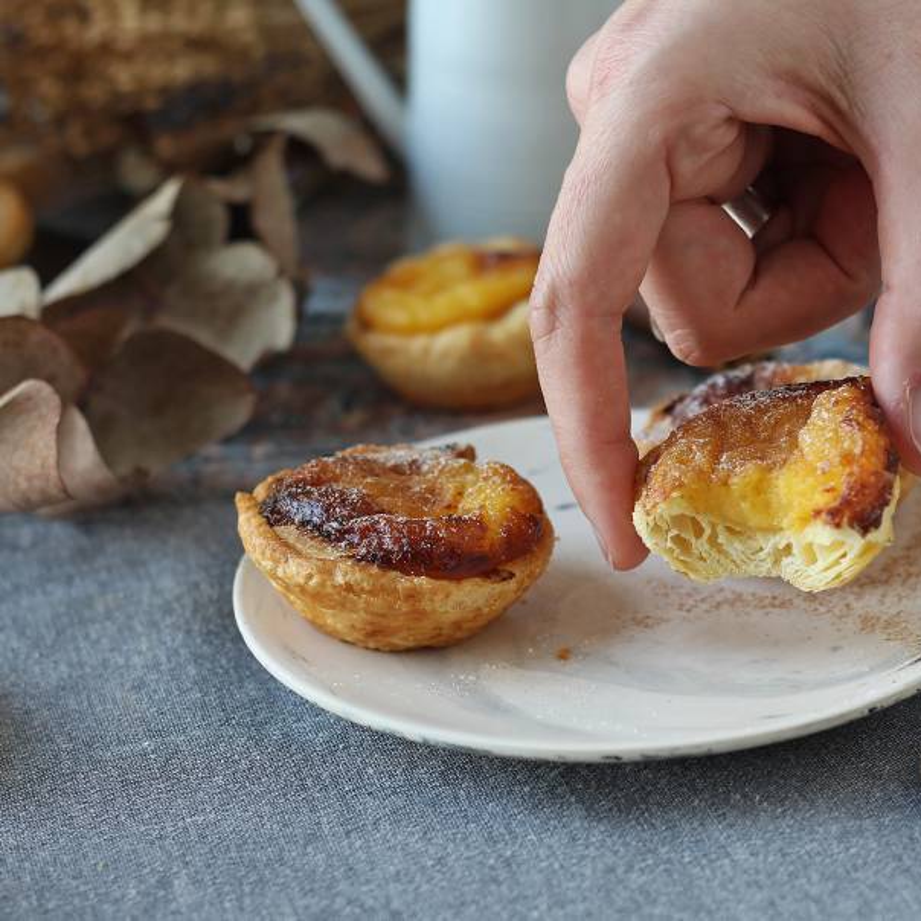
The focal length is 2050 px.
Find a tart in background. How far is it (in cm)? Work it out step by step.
Location: (452, 325)
Opposite edges: (354, 346), (528, 308)
Span in the image = sqrt((528 - 354)**2 + (346 - 308)**2) = 178 px
Actual span ~ 5.9 cm
Depth = focal length * actual span / span in the image = 2050 * 5.9 / 178 = 67.9 cm
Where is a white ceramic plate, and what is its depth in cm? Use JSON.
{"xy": [662, 638], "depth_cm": 50.7}
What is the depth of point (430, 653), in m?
0.50
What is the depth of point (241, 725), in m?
0.50
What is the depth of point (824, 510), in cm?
46.2
